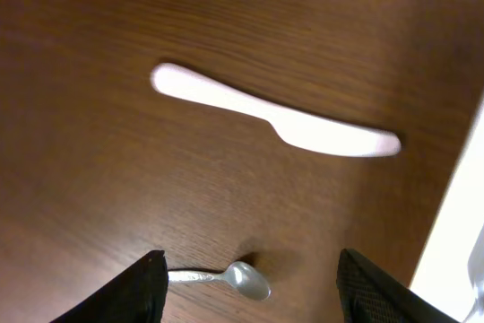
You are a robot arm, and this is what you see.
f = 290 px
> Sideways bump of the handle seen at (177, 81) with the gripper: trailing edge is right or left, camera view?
Right.
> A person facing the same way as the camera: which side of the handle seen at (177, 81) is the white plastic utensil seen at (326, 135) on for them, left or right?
Right.
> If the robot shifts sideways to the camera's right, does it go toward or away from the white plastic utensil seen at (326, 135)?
Toward.
